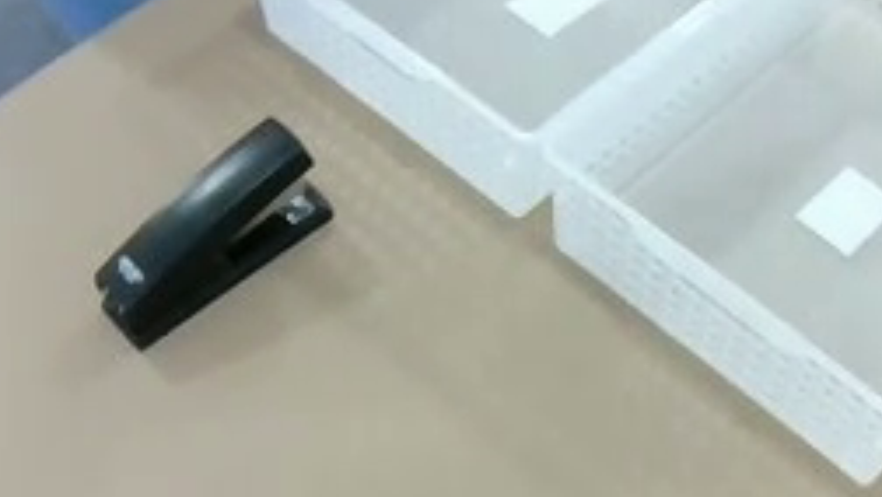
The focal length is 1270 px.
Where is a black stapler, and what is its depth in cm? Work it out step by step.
Location: (243, 211)
Endpoints: (109, 316), (310, 159)
Apparent size = √((310 - 109)² + (316 - 159)²) = 255 px
True size ≈ 11.7 cm
Distance from the camera = focal length · true size / apparent size = 1270 · 11.7 / 255 = 58.3 cm
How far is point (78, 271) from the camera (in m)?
0.599
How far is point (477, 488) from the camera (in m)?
0.554
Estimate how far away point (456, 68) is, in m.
0.680
